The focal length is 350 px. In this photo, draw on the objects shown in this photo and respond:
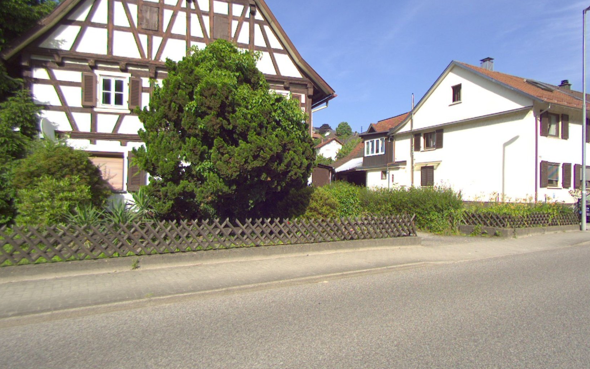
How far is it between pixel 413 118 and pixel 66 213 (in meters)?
22.9

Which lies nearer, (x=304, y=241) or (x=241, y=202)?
(x=304, y=241)

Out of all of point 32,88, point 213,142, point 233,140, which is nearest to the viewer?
point 213,142

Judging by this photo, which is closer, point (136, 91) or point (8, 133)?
point (8, 133)

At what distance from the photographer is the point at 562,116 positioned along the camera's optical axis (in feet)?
64.3

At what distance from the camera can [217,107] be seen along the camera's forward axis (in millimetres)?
7033

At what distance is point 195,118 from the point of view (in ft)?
22.9

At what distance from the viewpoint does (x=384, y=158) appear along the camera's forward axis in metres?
27.9

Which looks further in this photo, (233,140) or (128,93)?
(128,93)

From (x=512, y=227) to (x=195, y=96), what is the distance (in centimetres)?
1036

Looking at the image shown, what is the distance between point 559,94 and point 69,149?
2585cm

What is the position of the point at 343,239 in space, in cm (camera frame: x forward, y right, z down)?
(777, 105, 117)

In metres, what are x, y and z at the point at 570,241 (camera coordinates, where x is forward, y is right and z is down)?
(10.13, 7.74, 1.53)

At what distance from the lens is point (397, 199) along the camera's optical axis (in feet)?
49.2

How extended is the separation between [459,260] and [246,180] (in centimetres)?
475

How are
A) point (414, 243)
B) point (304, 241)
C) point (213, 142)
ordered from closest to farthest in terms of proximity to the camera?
point (213, 142), point (304, 241), point (414, 243)

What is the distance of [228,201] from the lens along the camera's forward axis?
9000mm

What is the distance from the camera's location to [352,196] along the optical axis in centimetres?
1150

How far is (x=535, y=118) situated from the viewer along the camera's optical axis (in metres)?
18.6

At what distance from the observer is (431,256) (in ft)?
23.9

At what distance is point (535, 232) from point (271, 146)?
9.71m

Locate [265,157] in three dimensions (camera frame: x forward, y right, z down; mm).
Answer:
(6976, -580, -521)

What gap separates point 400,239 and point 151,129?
6.32 meters
